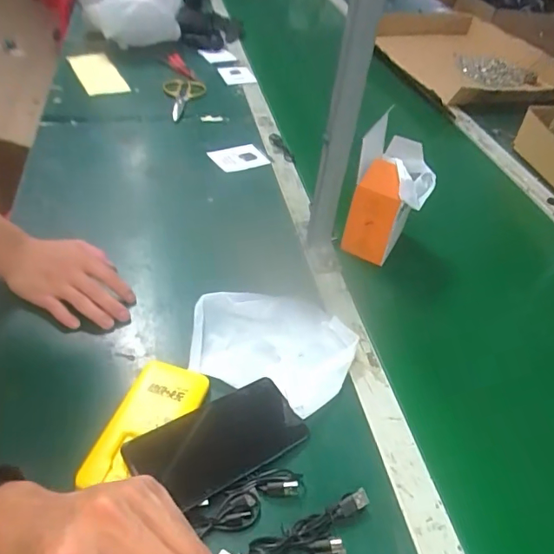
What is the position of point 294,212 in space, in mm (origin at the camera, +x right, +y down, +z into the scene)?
(26, -94, 710)

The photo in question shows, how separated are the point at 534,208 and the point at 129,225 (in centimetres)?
63.4

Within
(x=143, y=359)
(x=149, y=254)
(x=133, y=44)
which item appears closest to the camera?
(x=143, y=359)

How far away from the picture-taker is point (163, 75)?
3.207 ft

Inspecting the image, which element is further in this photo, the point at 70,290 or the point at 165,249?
the point at 165,249

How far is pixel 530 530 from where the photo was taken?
70.2cm

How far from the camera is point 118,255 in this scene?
0.61 meters

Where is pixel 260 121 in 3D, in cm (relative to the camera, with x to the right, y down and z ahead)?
(-3.0, -28.7, 89.9)

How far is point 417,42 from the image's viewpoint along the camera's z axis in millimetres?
1266

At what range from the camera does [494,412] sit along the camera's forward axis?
754 millimetres

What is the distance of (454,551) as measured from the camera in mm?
405

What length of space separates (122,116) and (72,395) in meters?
0.57

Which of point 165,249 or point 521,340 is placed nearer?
point 165,249

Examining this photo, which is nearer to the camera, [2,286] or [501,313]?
[2,286]

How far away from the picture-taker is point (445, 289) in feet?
2.57

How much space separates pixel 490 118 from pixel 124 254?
880 millimetres

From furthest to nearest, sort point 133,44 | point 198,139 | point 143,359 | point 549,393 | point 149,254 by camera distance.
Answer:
1. point 133,44
2. point 198,139
3. point 549,393
4. point 149,254
5. point 143,359

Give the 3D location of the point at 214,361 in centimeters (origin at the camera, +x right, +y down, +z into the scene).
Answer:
(-6.5, 8.8, 50.6)

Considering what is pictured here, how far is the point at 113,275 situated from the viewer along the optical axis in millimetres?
556

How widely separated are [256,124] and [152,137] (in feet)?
0.61

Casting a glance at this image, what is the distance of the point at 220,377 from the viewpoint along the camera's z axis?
1.645 feet

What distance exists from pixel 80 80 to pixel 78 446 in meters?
0.77

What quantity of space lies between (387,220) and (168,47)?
79.3 cm
